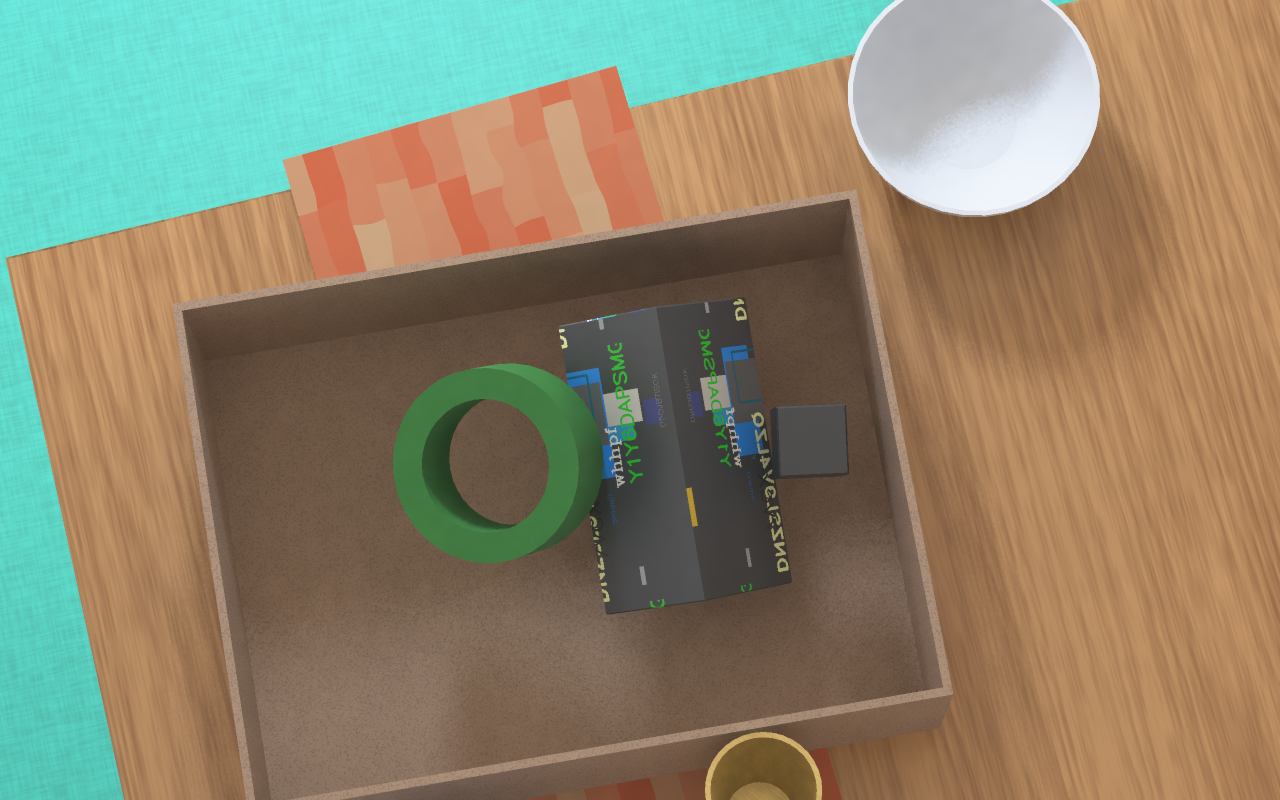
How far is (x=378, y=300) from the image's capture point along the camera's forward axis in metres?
2.350

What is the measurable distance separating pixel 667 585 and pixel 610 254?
0.204 metres

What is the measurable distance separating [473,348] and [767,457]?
0.206m

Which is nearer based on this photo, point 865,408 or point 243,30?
point 865,408

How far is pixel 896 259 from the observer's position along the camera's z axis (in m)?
2.428

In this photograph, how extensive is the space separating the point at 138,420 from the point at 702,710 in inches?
15.07

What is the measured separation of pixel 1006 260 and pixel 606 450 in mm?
299

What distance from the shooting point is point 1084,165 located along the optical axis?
8.008ft

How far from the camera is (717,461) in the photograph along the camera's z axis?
228.7 centimetres

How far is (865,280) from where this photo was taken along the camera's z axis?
7.547ft

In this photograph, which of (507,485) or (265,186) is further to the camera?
(265,186)

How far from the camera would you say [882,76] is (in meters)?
2.432

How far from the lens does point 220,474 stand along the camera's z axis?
238.2 cm

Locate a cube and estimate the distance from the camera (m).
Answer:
(809,441), 2.291 m

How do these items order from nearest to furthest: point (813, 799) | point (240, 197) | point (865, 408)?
point (813, 799) → point (865, 408) → point (240, 197)

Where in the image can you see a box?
(678, 455)

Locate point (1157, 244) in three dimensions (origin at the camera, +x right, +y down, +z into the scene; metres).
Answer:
(0.314, -0.094, 2.428)

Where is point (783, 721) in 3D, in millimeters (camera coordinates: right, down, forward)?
(80, 180, 2240)

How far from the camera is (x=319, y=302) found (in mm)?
2332
